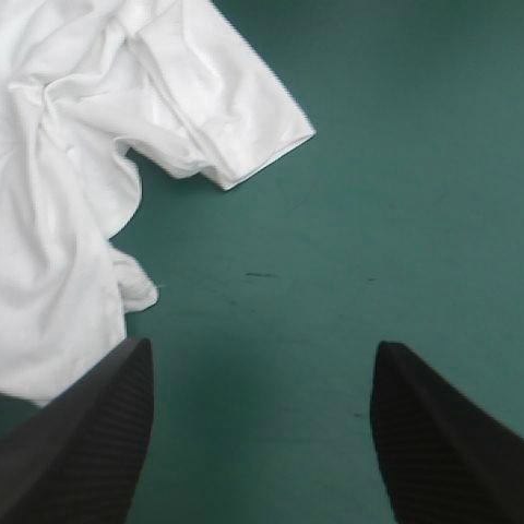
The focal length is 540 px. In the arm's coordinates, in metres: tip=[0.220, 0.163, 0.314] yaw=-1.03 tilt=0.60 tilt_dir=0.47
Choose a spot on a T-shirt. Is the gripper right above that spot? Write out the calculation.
T-shirt: pixel (30, 197)
Where the gripper would land: (236, 371)
Error right in the picture ≈ -0.127 m
Error up in the picture ≈ 0.098 m
Picture right, in the arm's axes = (cos(yaw), sin(yaw)) = (cos(-1.03), sin(-1.03)) = (0.515, -0.857)
Picture up, in the arm's axes = (-sin(yaw), cos(yaw)) = (0.857, 0.515)
Move = error right × picture right + error up × picture up = -0.127 × (0.515, -0.857) + 0.098 × (0.857, 0.515) = (0.019, 0.159) m
New position = tip + move = (0.220, 0.163) + (0.019, 0.159) = (0.239, 0.322) m
Distance to move = √(0.019² + 0.159²) = 0.160 m
Lined up (within 0.02 m)? 0.160 ≥ 0.02, so no
